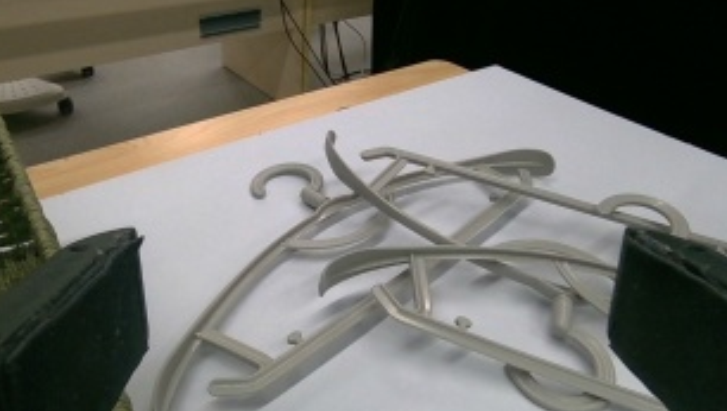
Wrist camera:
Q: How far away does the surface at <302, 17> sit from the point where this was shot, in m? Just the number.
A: 1.755
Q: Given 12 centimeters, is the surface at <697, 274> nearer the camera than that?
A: yes
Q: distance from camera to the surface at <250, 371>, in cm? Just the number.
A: 30.1
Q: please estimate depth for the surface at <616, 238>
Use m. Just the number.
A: 0.449
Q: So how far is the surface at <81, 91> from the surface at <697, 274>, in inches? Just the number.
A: 86.5
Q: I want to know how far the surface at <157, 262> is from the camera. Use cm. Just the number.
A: 36.8
